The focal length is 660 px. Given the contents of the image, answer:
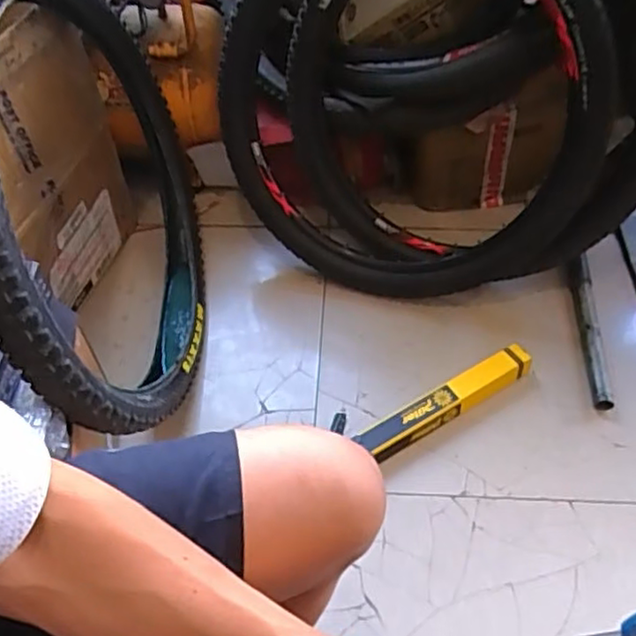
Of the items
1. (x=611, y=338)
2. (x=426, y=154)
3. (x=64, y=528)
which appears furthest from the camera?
(x=426, y=154)

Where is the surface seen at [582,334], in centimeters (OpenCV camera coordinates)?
(47.4, 3.0, 118.8)

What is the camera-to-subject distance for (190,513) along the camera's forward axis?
1.471ft

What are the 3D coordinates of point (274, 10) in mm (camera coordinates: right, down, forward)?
(-76, -542, 1181)

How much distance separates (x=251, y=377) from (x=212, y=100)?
0.535 meters

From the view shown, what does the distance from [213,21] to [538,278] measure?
2.574 ft

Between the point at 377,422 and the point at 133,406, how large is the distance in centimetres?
39.9

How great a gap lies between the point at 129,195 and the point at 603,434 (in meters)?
1.039

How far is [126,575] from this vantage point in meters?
0.363

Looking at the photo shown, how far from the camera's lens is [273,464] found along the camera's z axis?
1.535 ft

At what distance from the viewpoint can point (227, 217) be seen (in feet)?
4.850

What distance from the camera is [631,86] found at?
1.005 meters

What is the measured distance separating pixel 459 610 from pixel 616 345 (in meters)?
0.556

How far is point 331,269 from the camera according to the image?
1.292 metres

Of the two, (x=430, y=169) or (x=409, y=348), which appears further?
(x=430, y=169)

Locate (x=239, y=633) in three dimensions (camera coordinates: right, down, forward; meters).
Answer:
(-0.046, 0.183, 0.380)

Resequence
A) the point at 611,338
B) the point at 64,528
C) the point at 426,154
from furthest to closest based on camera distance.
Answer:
the point at 426,154 → the point at 611,338 → the point at 64,528

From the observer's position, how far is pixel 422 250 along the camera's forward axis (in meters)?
1.289

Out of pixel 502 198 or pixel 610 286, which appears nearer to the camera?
pixel 610 286

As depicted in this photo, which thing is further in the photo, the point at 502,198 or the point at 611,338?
the point at 502,198

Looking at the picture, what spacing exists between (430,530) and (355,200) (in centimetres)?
64.6

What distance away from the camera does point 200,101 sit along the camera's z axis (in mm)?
1281

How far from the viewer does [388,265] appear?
1248mm
